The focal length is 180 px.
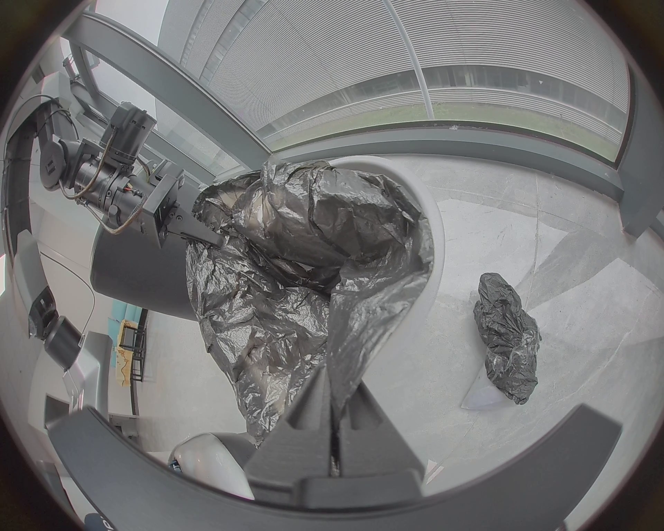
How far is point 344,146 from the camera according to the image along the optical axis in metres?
0.522

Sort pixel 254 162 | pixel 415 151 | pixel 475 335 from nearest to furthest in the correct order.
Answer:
pixel 475 335 → pixel 415 151 → pixel 254 162

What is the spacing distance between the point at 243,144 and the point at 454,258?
983mm

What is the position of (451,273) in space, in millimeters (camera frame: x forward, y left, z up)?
(284, -215, -11)

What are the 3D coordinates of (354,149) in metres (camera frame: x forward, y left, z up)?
(0.513, -0.076, 0.378)

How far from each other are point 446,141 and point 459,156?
0.047 metres

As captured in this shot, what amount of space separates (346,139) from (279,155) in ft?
1.397

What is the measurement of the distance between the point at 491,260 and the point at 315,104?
705 mm

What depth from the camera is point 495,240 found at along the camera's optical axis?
0.253m

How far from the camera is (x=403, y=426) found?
0.230 meters

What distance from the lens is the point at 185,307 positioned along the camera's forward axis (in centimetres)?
33.6

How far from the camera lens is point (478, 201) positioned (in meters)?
0.282

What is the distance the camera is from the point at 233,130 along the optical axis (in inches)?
26.08

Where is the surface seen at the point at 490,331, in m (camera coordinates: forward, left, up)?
(0.196, -0.228, -0.092)

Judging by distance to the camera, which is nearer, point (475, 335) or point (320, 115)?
point (475, 335)

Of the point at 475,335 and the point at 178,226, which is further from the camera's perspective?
the point at 475,335

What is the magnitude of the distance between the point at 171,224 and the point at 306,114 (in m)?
0.668

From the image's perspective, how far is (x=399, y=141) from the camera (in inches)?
15.83

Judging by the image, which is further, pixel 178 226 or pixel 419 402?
pixel 419 402

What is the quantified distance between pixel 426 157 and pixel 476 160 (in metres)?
0.123

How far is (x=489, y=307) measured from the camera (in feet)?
0.666

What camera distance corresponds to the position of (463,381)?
21.3 cm

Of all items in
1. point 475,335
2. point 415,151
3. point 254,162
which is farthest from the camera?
point 254,162
